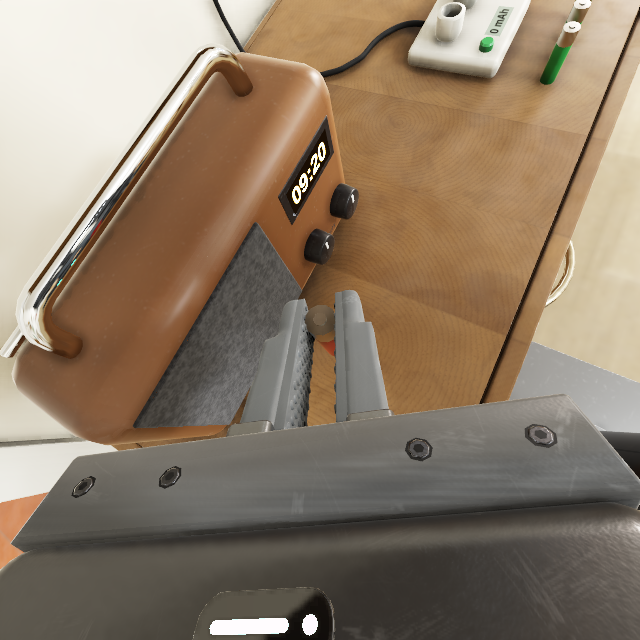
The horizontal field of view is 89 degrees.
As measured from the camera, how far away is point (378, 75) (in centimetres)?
38.5

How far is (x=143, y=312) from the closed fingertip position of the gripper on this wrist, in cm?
9.4

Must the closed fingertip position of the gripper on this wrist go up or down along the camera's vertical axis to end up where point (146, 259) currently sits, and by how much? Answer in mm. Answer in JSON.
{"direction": "up", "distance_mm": 29}

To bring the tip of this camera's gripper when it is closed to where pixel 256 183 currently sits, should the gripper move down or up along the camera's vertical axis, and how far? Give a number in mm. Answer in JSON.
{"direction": "up", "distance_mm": 75}

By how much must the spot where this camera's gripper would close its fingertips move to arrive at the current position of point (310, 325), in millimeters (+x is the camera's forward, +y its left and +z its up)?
(-16, 6, -6)

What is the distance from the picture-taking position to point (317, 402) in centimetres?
28.8

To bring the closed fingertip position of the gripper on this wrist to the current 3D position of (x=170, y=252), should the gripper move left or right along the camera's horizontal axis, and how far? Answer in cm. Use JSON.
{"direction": "left", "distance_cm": 8.2}

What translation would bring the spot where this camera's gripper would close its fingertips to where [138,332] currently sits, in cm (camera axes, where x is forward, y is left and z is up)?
(1.0, 9.5, -1.0)

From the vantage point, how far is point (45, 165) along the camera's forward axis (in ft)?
1.05

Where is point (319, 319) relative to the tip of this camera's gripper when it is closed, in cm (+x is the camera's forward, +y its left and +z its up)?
(-1.8, 0.2, -0.3)

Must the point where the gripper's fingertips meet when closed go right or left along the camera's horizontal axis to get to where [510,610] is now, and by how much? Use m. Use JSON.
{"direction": "right", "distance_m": 0.021}

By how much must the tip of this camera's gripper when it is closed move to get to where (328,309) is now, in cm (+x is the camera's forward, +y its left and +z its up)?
(-1.6, -0.2, 0.1)

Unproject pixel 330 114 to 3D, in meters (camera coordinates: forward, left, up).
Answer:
(0.219, -0.007, 0.140)

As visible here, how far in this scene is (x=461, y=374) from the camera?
0.27m

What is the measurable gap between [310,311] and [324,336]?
13 mm

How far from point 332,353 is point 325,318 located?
4.3cm

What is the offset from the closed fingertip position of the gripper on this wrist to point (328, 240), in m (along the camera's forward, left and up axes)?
(0.104, -0.005, 0.060)

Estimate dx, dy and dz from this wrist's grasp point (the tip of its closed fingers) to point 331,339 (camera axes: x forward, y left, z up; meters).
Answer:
(-0.008, -0.003, -0.012)

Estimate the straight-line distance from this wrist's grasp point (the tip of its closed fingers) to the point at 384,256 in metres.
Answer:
0.18
